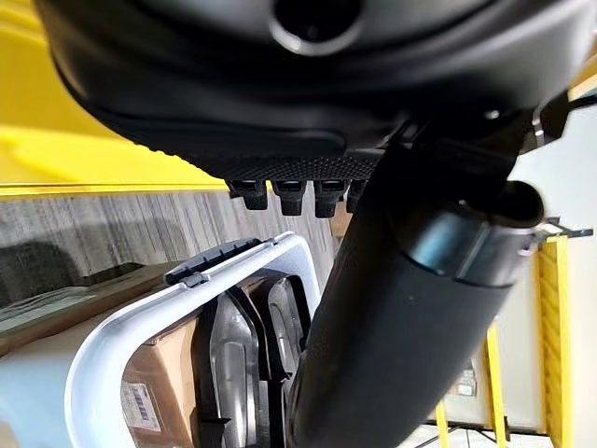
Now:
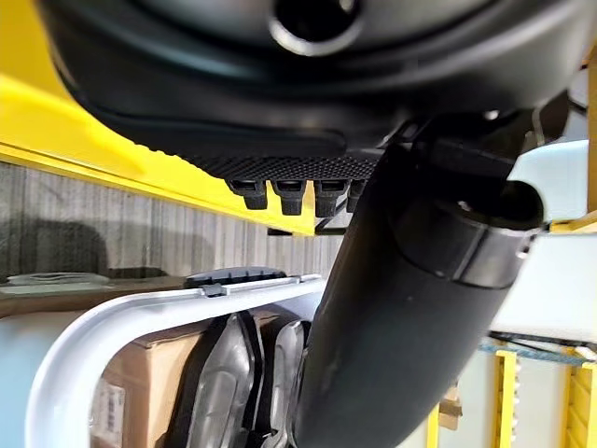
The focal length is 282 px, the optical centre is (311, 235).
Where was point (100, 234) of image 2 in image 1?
[59, 246]
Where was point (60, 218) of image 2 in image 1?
[12, 243]
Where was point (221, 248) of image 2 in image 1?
[188, 225]
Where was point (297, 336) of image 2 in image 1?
[286, 291]
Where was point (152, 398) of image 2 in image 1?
[172, 382]
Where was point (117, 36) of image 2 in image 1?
on the gripper
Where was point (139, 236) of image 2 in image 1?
[99, 236]
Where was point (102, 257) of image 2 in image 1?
[70, 268]
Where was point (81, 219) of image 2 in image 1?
[34, 237]
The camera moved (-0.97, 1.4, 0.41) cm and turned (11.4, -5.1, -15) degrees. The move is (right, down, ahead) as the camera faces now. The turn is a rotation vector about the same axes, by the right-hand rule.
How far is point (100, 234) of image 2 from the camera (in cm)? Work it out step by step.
Match in image 1: (59, 246)
Lens distortion: small
With the camera's turn undone = (59, 246) rotated by (-11.4, 5.1, 15) degrees = (98, 241)
Disparity in y = 241 - 234 = 7 px, too small to triangulate
Estimated depth ≈ 57.9 cm
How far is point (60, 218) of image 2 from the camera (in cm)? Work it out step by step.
Match in image 1: (12, 243)
Lens distortion: small
With the camera's turn undone = (12, 243) rotated by (-11.4, 5.1, 15) degrees = (61, 227)
Disparity in y = 227 - 218 = 9 px, too small to triangulate
Estimated depth ≈ 52.2 cm
